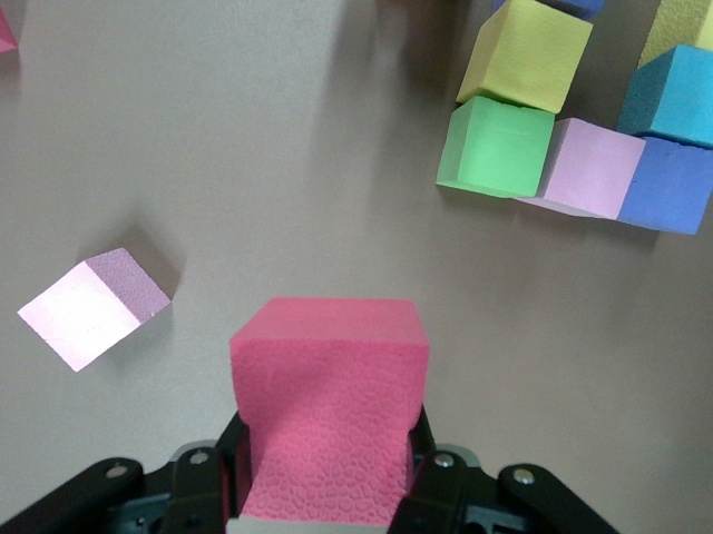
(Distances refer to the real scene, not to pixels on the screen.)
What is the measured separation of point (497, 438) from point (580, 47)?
339mm

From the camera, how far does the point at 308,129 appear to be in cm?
34.8

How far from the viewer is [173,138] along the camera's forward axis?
34.3 cm

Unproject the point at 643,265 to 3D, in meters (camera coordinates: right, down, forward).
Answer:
(0.258, -0.006, 0.390)

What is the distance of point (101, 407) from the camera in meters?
0.385

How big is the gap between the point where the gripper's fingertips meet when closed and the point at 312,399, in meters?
0.041

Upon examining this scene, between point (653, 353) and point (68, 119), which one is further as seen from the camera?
point (653, 353)

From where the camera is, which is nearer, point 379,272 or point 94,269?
point 94,269

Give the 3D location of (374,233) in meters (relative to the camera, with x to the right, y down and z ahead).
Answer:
(0.013, -0.033, 0.369)

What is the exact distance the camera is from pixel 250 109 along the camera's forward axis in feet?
1.123

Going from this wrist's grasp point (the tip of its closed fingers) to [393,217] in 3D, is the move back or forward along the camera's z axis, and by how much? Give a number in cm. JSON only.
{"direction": "forward", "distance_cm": 20.3}

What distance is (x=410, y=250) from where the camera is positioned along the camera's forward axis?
37.4cm

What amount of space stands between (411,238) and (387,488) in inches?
10.18

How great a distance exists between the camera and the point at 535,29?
0.934 ft

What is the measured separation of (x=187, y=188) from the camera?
352 millimetres

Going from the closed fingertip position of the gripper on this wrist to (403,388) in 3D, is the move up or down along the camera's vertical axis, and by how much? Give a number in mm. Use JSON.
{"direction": "up", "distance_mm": 27}

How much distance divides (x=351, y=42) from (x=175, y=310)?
26.5cm

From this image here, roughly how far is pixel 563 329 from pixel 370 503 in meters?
0.321

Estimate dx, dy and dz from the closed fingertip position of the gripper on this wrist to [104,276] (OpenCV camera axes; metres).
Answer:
(-0.174, -0.059, 0.145)

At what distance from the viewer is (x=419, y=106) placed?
350mm

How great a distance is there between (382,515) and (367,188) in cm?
26.8

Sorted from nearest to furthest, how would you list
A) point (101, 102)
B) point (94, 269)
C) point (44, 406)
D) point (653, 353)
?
point (94, 269) → point (101, 102) → point (44, 406) → point (653, 353)

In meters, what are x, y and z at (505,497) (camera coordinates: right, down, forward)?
(0.035, 0.055, 0.104)

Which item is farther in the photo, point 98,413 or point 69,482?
point 98,413

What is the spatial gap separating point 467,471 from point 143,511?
8.1cm

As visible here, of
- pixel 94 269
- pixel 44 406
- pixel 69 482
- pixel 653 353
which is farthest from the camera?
pixel 653 353

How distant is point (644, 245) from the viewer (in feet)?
1.267
